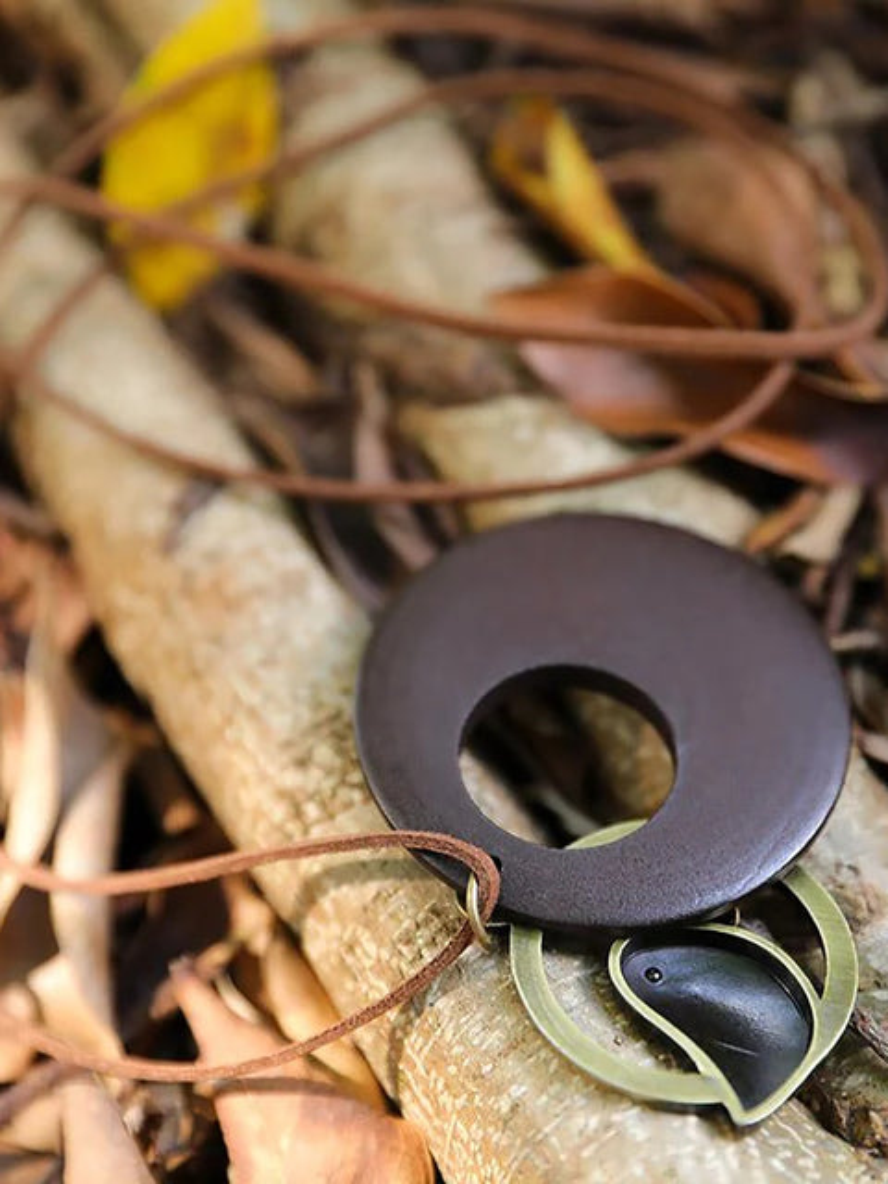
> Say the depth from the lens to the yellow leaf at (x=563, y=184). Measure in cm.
Looks like 31.9cm.
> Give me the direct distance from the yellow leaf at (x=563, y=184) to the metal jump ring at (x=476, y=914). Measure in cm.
That's roughly 12.9cm.
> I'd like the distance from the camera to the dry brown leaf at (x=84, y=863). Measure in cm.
Estimated at 26.5cm.
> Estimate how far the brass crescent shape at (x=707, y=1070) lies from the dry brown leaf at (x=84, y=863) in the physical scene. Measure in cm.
Approximately 8.3cm.
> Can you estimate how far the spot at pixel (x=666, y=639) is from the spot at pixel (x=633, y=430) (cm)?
That's roughly 4.5cm.
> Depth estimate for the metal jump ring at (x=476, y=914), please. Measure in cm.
Its depth is about 23.0cm.
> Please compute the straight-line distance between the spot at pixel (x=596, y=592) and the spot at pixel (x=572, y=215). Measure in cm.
It's about 7.8cm.
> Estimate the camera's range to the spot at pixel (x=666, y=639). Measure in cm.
About 25.7cm from the camera.
